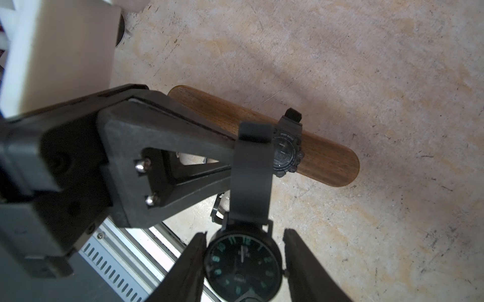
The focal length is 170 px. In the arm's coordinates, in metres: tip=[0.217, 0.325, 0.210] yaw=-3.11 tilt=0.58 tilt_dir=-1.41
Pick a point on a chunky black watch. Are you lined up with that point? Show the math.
Chunky black watch: pixel (287, 152)
Going straight down, the gripper lands at: (244, 245)
Error right in the image ≈ 0.041 m
Error up in the image ≈ 0.058 m
Image right, in the arm's axes = (cos(yaw), sin(yaw)) = (cos(-3.11), sin(-3.11)) = (-1.000, -0.032)
Image up, in the arm's axes = (-sin(yaw), cos(yaw)) = (0.032, -1.000)
Move = error right × image right + error up × image up = 0.041 × (-1.000, -0.032) + 0.058 × (0.032, -1.000) = (-0.039, -0.059) m
Target = tip + move = (0.217, 0.325) + (-0.039, -0.059) = (0.178, 0.266) m
Length of the move = √((-0.039)² + (-0.059)²) = 0.071 m
Lined up (within 0.02 m)? 0.071 ≥ 0.02, so no
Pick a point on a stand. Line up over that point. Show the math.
Stand: pixel (327, 162)
Going straight down, the gripper lands at: (244, 245)
Error right in the image ≈ 0.091 m
Error up in the image ≈ 0.048 m
Image right, in the arm's axes = (cos(yaw), sin(yaw)) = (cos(-3.11), sin(-3.11)) = (-1.000, -0.032)
Image up, in the arm's axes = (-sin(yaw), cos(yaw)) = (0.032, -1.000)
Move = error right × image right + error up × image up = 0.091 × (-1.000, -0.032) + 0.048 × (0.032, -1.000) = (-0.089, -0.051) m
Target = tip + move = (0.217, 0.325) + (-0.089, -0.051) = (0.128, 0.274) m
Length of the move = √((-0.089)² + (-0.051)²) = 0.103 m
Lined up before moving (within 0.02 m)? 0.103 ≥ 0.02, so no
